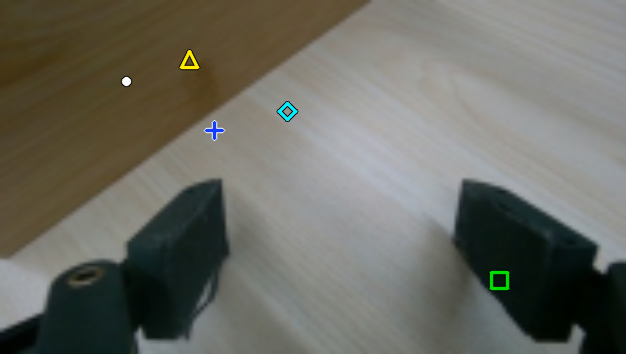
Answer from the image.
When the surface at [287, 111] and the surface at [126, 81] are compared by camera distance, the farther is the surface at [287, 111].
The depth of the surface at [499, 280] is 7.3cm.
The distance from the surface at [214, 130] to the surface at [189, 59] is 2.8cm.
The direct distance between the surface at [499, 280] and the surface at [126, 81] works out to 11.3cm.
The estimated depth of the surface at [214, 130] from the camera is 12.6cm.
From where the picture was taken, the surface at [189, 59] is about 10.7cm away.
